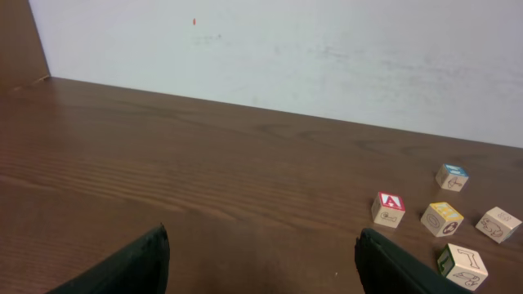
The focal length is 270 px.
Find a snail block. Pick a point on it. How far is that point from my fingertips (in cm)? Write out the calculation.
Where the fingertips would meet: pixel (260, 241), depth ≈ 9.5 cm
Snail block: pixel (387, 209), depth ≈ 32.6 cm
Ahead = object depth − fingertip depth = 32.6 − 9.5 = 23.1 cm
Right of the fingertips ≈ 15.5 cm
Down from the fingertips ≈ 4.2 cm
Distance = √(ahead² + right² + down²) = √(23.1² + 15.5² + 4.2²) = 28.1 cm
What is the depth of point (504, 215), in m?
0.34
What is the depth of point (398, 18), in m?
0.49
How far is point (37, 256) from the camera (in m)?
0.25
